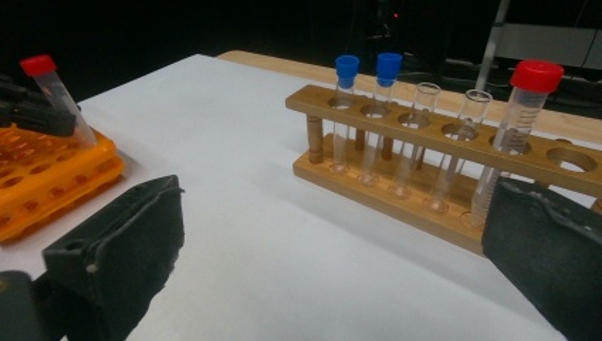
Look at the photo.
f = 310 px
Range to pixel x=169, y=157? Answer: 36.1 cm.
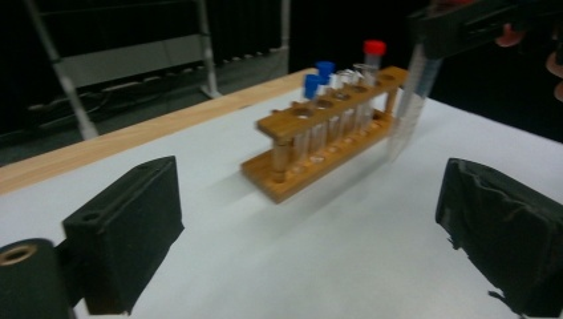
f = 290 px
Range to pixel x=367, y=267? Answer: 24.6 cm.
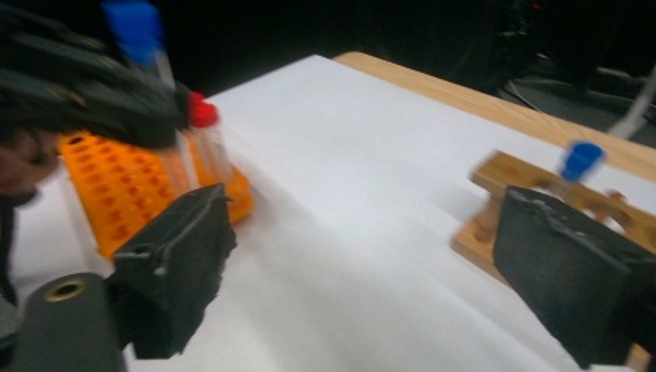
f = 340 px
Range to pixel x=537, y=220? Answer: 7.7 cm.
